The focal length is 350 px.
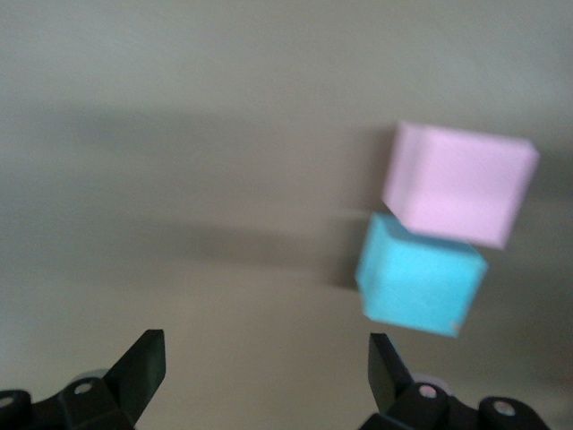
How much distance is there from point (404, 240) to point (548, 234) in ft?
0.427

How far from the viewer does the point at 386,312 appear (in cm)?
23.4

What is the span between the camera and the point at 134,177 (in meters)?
0.277

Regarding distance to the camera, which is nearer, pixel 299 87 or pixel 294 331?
pixel 299 87

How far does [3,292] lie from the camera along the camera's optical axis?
32.5 centimetres

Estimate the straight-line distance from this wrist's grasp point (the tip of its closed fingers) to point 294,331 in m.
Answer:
0.152

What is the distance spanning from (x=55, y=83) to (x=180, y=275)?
0.579 feet

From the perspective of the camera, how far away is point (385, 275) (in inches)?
8.90

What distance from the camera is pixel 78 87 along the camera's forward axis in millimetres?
258

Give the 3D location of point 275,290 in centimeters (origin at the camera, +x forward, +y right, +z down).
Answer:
(29.9, -1.2, 6.2)

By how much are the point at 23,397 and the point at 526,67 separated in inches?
12.08

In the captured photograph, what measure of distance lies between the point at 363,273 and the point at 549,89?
0.180 meters

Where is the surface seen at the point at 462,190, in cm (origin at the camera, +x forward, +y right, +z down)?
(20.0, 10.0, -1.7)

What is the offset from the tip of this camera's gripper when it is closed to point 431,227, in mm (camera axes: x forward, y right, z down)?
(45, 96, -57)

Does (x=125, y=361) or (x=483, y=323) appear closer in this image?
(x=125, y=361)

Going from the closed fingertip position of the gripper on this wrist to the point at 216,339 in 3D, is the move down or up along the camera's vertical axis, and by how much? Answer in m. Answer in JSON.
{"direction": "down", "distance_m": 0.050}

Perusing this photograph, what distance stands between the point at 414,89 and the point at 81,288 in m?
0.325

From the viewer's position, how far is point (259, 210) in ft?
0.909

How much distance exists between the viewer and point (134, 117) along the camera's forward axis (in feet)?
0.859

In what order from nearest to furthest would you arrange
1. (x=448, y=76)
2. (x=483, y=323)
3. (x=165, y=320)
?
(x=448, y=76)
(x=483, y=323)
(x=165, y=320)

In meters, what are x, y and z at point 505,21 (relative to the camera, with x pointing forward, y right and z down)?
(0.221, 0.139, -0.126)

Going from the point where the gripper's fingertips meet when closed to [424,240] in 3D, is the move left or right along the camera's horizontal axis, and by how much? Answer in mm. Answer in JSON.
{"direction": "right", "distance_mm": 99}

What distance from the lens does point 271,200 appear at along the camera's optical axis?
27.4 centimetres

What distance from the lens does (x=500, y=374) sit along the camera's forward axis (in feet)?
1.007

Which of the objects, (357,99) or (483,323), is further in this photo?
(483,323)

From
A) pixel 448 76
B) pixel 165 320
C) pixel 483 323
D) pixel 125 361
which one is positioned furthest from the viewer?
pixel 165 320
